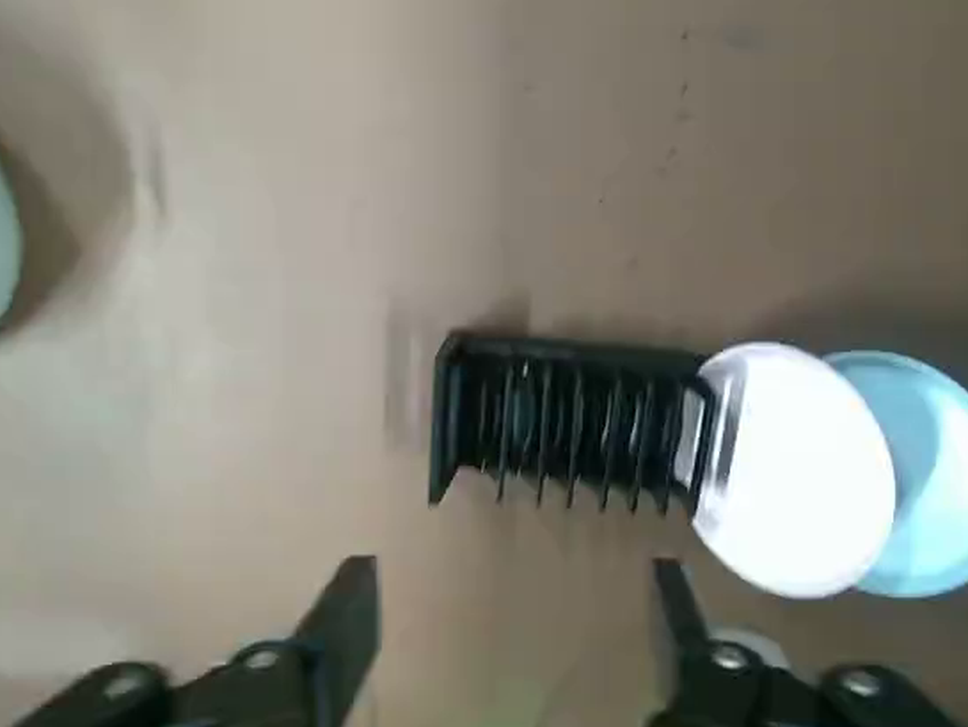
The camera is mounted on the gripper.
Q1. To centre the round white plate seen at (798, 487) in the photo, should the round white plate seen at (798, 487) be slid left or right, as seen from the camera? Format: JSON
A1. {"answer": "left"}

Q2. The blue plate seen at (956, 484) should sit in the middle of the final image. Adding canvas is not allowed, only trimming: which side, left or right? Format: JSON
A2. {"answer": "left"}

